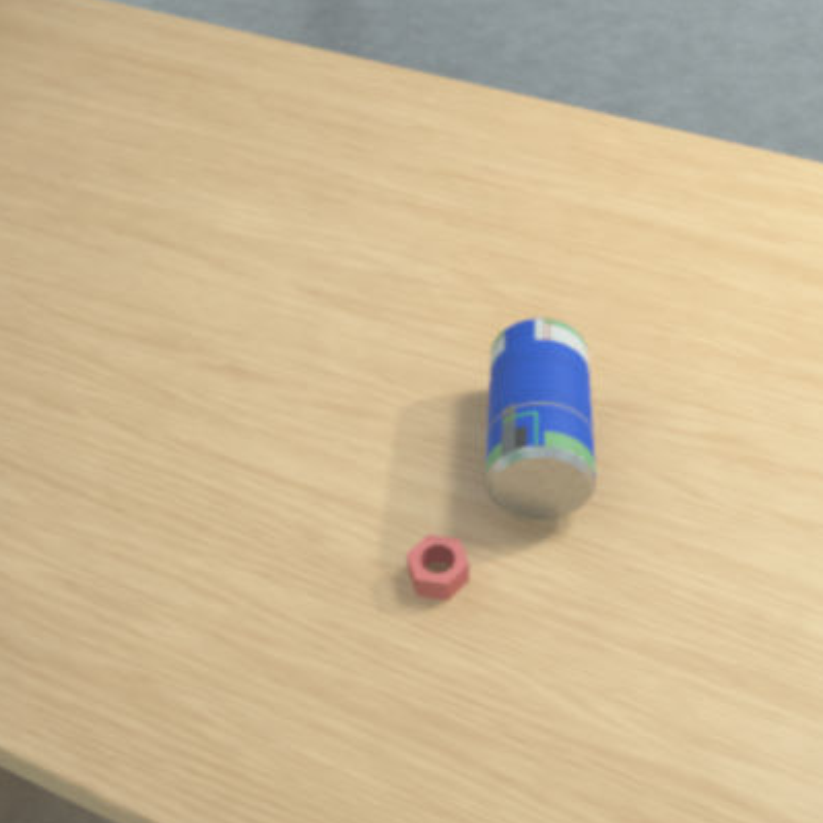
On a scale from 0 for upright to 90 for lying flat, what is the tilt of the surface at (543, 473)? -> approximately 0 deg
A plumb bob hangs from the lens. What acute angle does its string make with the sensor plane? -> approximately 46 deg
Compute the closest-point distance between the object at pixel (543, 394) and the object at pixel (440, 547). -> approximately 3.3 centimetres
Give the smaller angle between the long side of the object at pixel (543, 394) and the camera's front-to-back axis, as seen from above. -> approximately 8 deg
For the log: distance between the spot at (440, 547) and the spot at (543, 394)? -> approximately 11.0 centimetres
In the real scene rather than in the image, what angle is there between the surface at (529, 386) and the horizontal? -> approximately 15 deg
